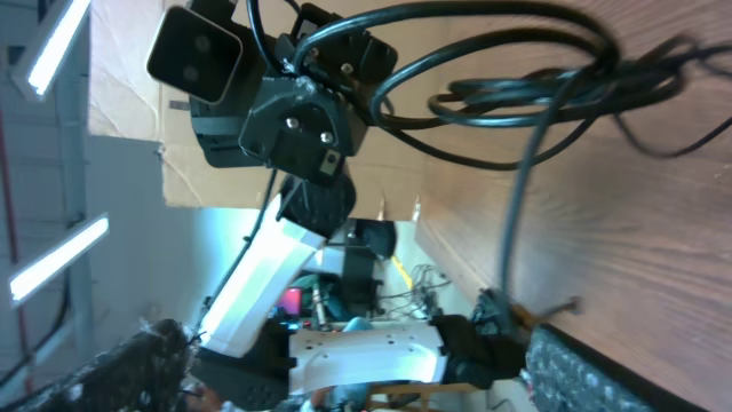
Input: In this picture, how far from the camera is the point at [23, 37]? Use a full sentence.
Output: The point at [23, 37] is at a depth of 3.21 metres.
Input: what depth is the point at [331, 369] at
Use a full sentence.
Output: Along the camera's viewing axis, the point at [331, 369] is 0.45 metres out.
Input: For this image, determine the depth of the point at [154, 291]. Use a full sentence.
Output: The distance between the camera and the point at [154, 291] comes out to 3.95 metres.
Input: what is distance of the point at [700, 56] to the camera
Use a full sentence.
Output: The image puts the point at [700, 56] at a depth of 0.36 metres.
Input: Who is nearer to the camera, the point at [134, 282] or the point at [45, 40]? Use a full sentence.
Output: Between the point at [134, 282] and the point at [45, 40], the one more in the foreground is the point at [45, 40].
